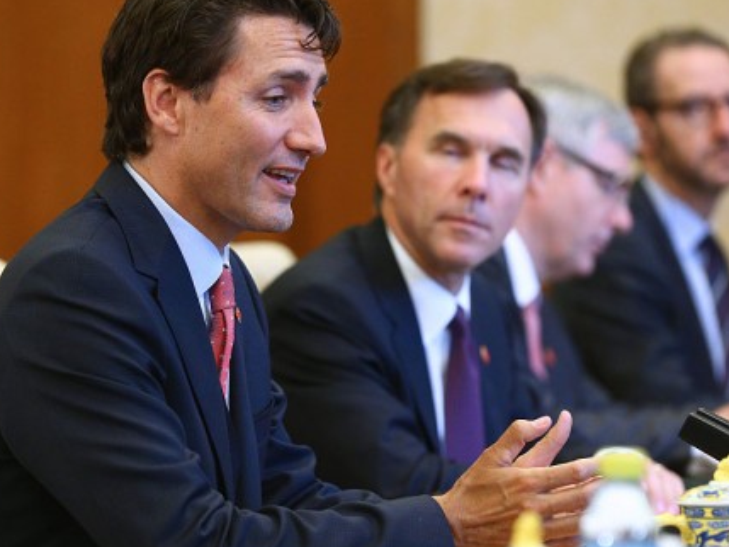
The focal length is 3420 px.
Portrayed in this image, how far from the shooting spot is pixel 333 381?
6.02 m

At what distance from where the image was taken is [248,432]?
4.49 meters

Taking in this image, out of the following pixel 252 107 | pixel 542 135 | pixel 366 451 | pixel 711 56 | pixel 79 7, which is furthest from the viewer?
pixel 711 56

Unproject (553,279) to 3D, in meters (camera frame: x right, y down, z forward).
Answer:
(0.49, 0.02, 8.96)

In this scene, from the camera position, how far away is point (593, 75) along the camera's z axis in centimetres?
1031

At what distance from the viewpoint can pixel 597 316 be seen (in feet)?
31.1

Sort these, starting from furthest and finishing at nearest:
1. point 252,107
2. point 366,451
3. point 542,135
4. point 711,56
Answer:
point 711,56, point 542,135, point 366,451, point 252,107

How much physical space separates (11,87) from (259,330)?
12.1ft

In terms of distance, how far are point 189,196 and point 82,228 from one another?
1.08 feet

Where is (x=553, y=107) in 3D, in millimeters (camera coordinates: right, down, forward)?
(485, -426, 8789)

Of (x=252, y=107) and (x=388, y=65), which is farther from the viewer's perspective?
(x=388, y=65)

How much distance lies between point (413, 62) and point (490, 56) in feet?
2.08

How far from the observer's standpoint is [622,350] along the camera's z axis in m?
9.33

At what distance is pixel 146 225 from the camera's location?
4.37 m

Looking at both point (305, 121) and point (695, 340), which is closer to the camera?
point (305, 121)

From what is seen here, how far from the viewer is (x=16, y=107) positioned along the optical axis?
8.47m

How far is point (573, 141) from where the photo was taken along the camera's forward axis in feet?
28.8

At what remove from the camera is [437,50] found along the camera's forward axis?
31.6 feet

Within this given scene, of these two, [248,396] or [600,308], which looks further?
[600,308]

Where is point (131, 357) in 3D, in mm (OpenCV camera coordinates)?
(-273, 99, 4008)

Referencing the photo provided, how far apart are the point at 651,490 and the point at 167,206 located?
1594 millimetres

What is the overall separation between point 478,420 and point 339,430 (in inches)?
19.0

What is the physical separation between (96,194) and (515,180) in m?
2.47
